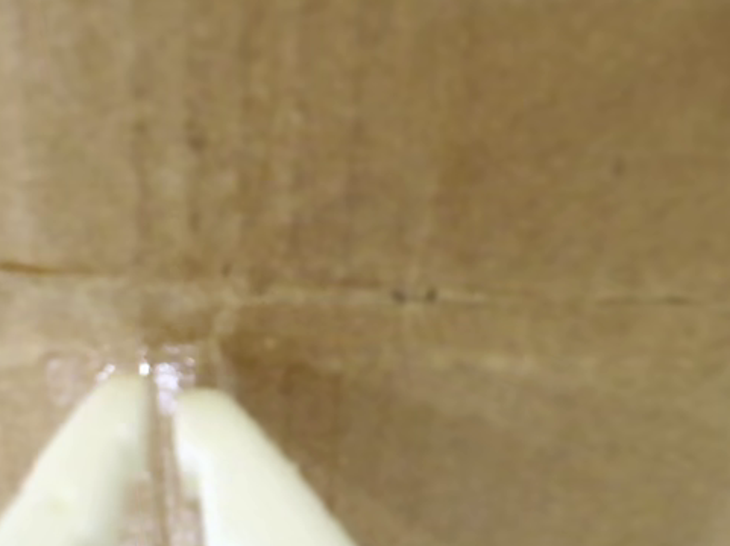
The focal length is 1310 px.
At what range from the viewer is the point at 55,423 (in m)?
0.09

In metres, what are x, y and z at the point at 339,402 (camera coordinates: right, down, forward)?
(-0.002, 0.009, 0.093)

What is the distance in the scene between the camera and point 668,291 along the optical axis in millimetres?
90

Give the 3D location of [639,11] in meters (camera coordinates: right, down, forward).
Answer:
(0.017, -0.017, 0.081)

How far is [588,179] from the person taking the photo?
0.09m

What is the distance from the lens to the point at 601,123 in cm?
8.5

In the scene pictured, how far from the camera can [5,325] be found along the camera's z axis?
8.9 cm

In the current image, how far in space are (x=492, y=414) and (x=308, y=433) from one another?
13mm

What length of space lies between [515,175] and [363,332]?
0.02 meters

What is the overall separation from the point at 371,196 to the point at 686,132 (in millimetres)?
21

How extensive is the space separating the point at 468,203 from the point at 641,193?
0.01 m

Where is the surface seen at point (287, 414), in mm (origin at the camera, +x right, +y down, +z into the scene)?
(-6, 10, 93)

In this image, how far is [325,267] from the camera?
0.290ft

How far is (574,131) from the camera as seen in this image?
8.5cm

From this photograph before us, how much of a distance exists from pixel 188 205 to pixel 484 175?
0.02 meters

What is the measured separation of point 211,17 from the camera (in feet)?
0.27

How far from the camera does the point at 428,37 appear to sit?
0.08 m
